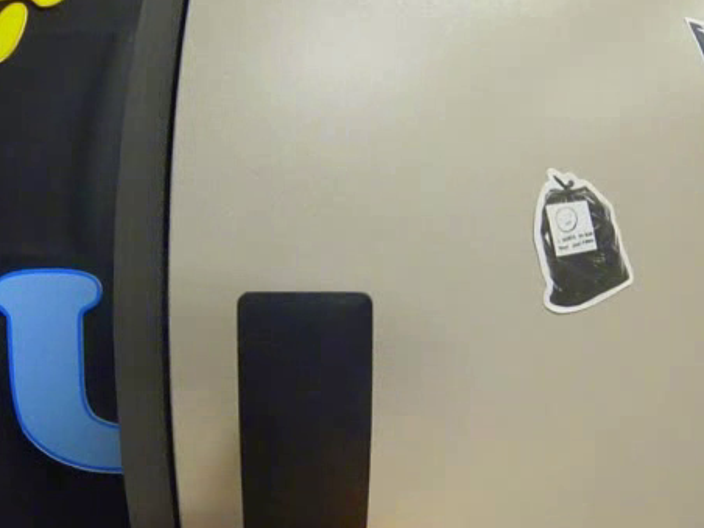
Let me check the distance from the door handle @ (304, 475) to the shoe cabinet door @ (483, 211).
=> approximately 10.6 centimeters
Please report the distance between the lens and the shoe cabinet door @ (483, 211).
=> approximately 16.0 centimeters
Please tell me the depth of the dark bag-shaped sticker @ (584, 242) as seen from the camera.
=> approximately 16.6 centimeters
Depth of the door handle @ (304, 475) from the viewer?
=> approximately 10.5 centimeters
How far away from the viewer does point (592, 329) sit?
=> approximately 16.4 centimeters
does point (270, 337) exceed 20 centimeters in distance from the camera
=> no
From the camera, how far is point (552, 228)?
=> approximately 16.4 centimeters
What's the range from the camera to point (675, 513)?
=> approximately 16.9 centimeters
